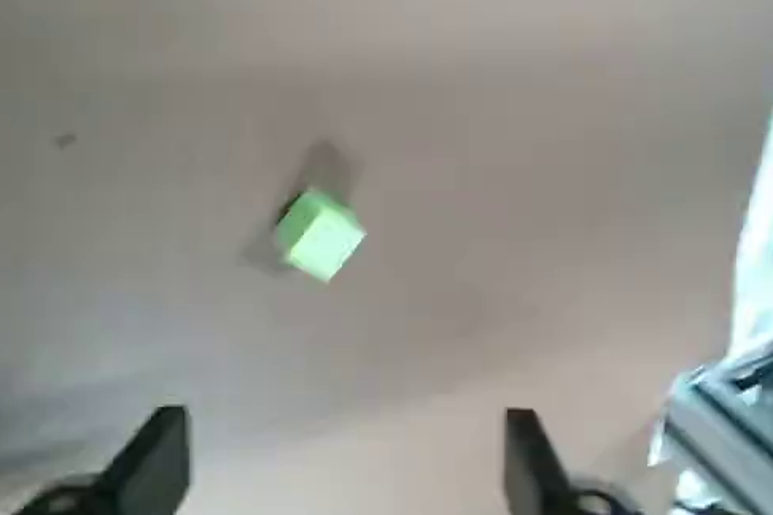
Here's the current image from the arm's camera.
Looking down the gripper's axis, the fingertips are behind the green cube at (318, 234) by 55 mm.
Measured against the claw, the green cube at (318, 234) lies left.
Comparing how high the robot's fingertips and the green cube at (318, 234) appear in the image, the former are lower.
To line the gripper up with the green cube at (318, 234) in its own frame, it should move 14 mm to the left and 41 mm up.
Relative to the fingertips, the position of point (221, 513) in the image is lower.
